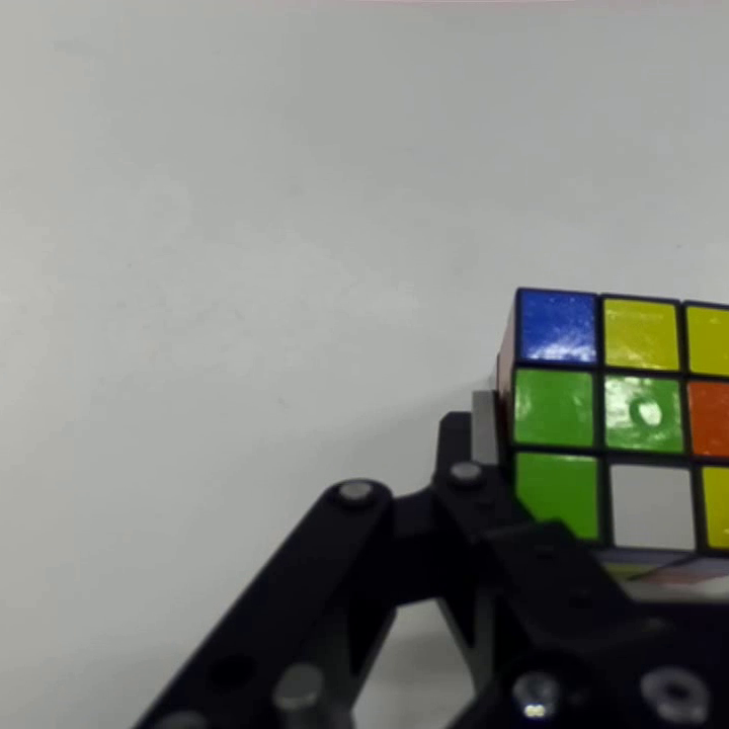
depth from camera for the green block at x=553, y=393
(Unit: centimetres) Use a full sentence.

Relative to the camera, the green block at x=553, y=393 sits at a depth of 14.6 centimetres.

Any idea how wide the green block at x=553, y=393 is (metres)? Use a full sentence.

Edge to edge, the green block at x=553, y=393 spans 0.017 metres.

